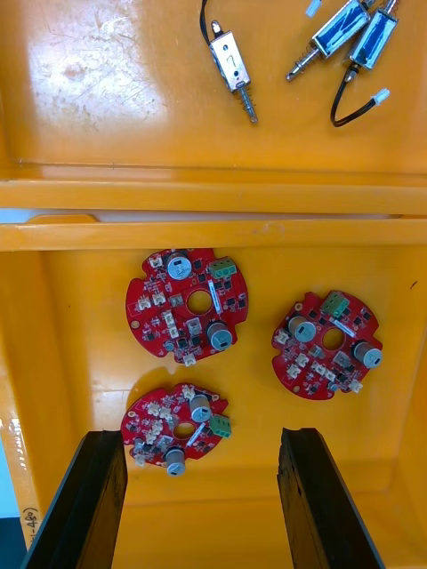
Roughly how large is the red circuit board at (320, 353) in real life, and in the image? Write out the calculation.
True span ≈ 9.0 cm
Opposite edges: (298, 394), (352, 295)
Apparent span = √((352 - 298)² + (394 - 295)²) = 113 px
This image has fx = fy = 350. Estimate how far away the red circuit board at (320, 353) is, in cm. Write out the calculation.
Distance = focal length · true span / apparent span = 350 · 9.0 / 113 = 27.9 cm
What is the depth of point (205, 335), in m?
0.27
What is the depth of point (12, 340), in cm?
21.2
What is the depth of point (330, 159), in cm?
24.0
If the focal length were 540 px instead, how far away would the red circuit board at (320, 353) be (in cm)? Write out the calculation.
Distance = focal length · true span / apparent span = 540 · 9.0 / 113 = 43.0 cm
